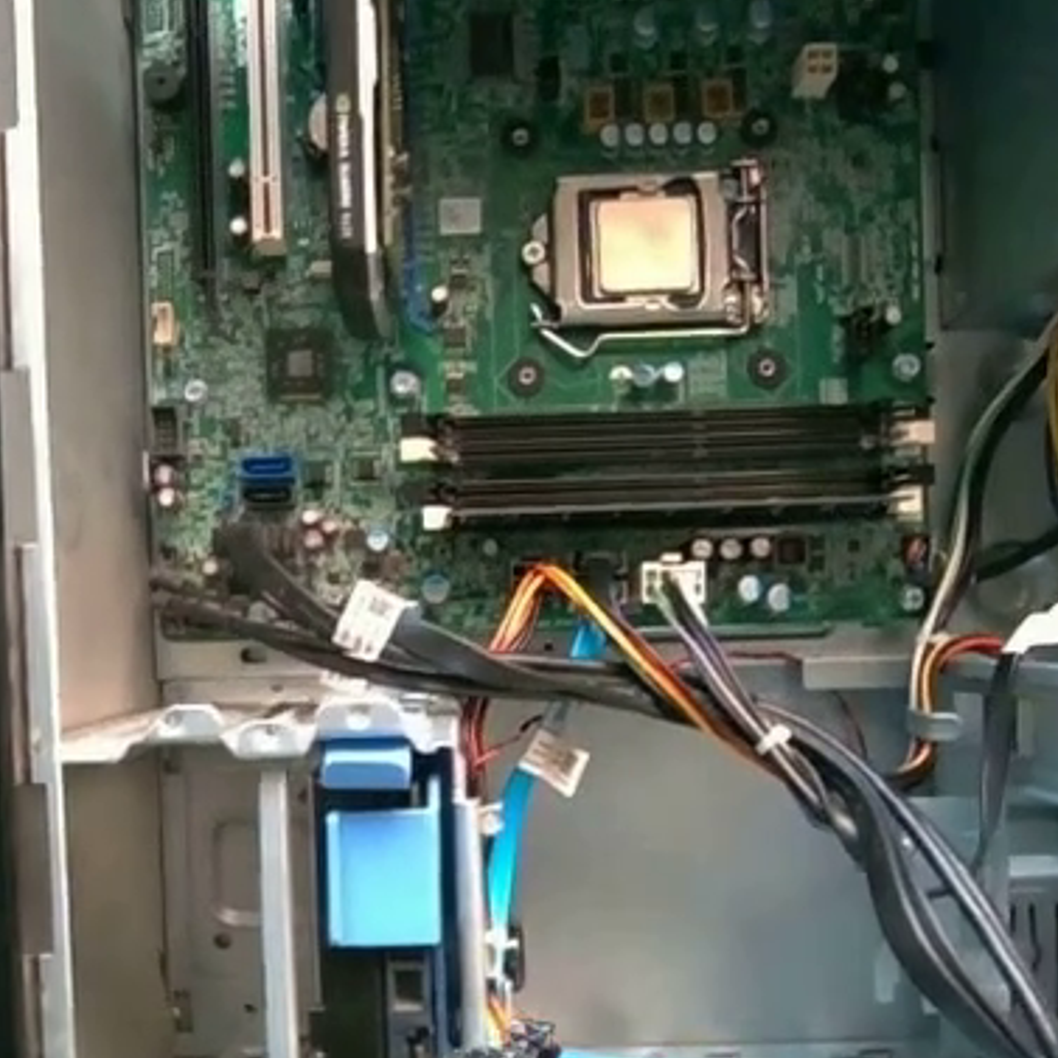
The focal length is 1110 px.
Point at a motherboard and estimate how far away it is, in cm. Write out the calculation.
Location: (537, 268)
Endpoints: (150, 304), (927, 304)
Size in pixels = 927 - 150 = 777 px
True size ≈ 24.4 cm
Depth = focal length * true size / size in pixels = 1110 * 24.4 / 777 = 34.9 cm
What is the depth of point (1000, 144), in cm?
31.5
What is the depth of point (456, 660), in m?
0.285
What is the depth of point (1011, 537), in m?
0.353
